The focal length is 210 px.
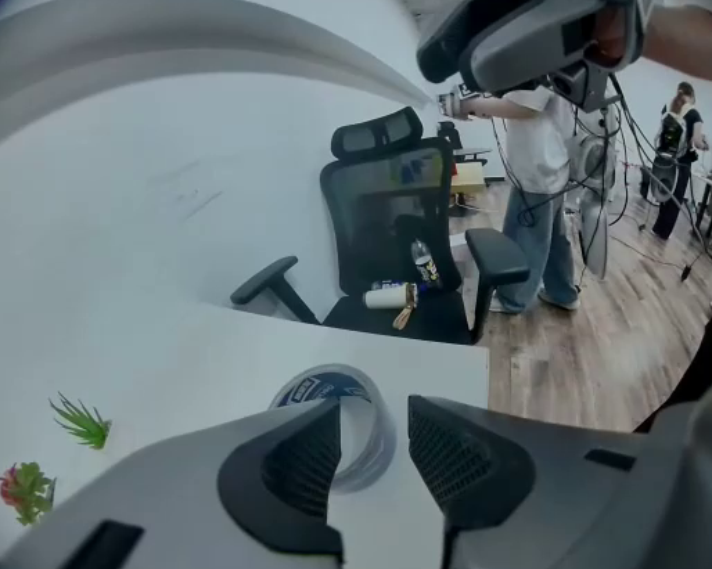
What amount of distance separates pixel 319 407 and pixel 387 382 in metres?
0.120

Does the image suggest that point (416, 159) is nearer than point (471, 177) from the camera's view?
Yes

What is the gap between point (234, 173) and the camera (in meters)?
0.518

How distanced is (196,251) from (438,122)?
12.476 ft

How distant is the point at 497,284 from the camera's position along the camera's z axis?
0.265m

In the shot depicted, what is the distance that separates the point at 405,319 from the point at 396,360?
44.6 cm

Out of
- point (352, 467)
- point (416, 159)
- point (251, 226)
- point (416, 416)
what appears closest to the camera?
point (416, 416)

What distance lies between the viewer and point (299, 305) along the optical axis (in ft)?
2.261

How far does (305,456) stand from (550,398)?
1.072m

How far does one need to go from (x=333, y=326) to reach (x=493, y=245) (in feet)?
1.865

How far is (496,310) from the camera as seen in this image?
40.48 inches

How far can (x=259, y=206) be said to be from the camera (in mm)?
601

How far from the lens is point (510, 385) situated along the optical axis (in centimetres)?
70.4

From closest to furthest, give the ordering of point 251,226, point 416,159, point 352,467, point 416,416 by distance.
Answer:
1. point 416,416
2. point 352,467
3. point 251,226
4. point 416,159

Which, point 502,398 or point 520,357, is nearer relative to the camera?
point 502,398

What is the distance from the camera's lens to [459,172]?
35.62 inches

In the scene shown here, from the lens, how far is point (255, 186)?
22.87 inches

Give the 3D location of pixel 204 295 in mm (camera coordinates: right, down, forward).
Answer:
(-381, 22, 469)

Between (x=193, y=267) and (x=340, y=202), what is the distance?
0.570 m

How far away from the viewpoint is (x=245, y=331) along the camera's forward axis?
315 mm

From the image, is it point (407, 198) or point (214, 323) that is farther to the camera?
point (407, 198)

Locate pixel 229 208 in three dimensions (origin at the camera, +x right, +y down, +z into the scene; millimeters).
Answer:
(-345, -210, 518)

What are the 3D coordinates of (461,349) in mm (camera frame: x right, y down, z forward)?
(105, 64, 185)
